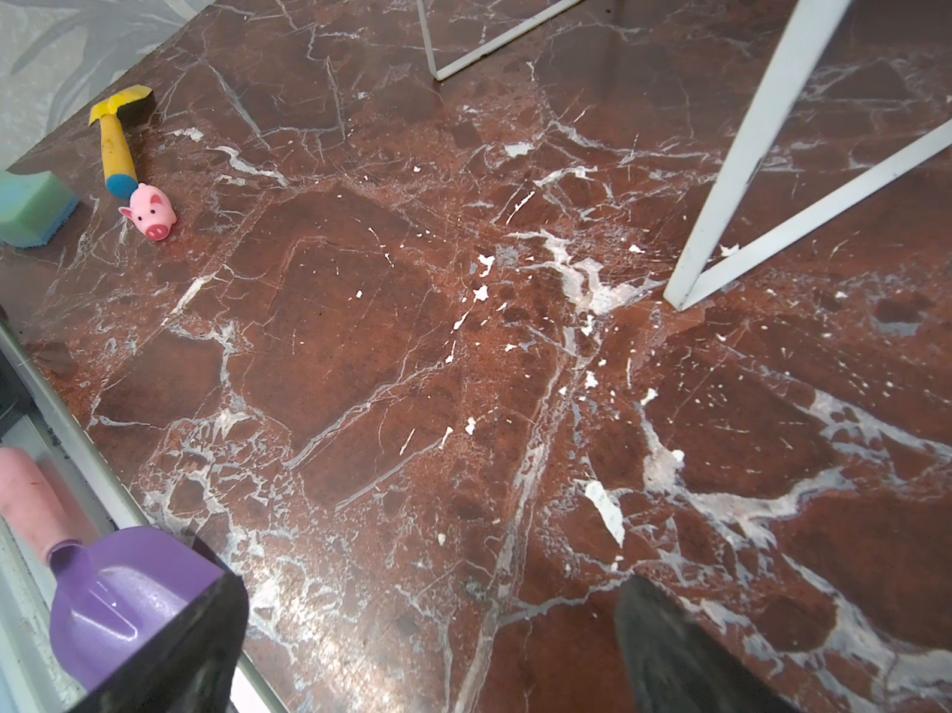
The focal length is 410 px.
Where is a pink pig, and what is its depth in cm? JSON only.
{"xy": [151, 213], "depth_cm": 33.6}
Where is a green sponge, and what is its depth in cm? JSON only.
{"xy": [11, 208], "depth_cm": 37.2}
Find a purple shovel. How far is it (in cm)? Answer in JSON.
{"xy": [135, 577], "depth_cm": 19.9}
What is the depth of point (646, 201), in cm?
25.9
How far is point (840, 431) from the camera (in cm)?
18.2
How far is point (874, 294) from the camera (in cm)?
20.4
